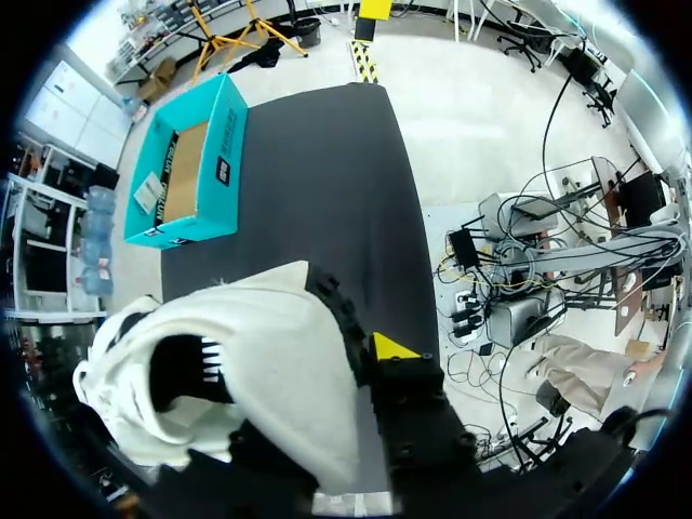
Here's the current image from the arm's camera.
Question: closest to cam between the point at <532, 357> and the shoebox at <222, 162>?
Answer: The shoebox at <222, 162>.

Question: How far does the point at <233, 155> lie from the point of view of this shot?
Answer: About 45.9 cm.

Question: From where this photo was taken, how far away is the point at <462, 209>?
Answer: About 111.5 cm.

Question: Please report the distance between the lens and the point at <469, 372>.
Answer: About 112.7 cm.

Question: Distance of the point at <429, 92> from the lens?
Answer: About 134.4 cm.

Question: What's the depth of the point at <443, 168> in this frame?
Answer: About 125.5 cm.

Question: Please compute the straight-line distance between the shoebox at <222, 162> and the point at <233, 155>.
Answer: About 6.1 cm.

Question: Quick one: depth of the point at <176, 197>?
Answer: About 49.6 cm.

